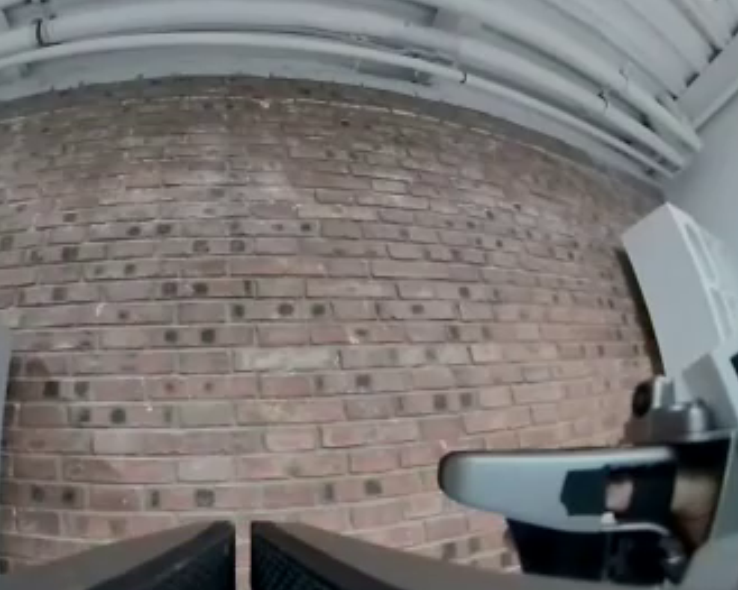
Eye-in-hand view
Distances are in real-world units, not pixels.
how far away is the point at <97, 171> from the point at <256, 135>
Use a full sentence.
The real-world distance between the point at <256, 135> and the point at <97, 171> is approximately 51.2 cm.
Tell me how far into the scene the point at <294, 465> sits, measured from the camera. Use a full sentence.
Along the camera's viewing axis, the point at <294, 465> is 64.0 cm out.
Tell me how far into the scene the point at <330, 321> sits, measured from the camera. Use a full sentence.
The depth at the point at <330, 321> is 81.8 cm.
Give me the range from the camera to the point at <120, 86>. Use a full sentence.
The estimated depth of the point at <120, 86> from the camera is 95.5 cm.
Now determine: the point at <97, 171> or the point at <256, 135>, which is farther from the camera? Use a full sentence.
Seen from the camera, of the point at <97, 171> and the point at <256, 135> the further one is the point at <256, 135>.
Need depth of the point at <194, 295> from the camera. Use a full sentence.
From where the picture was taken, the point at <194, 295> is about 71.2 cm away.
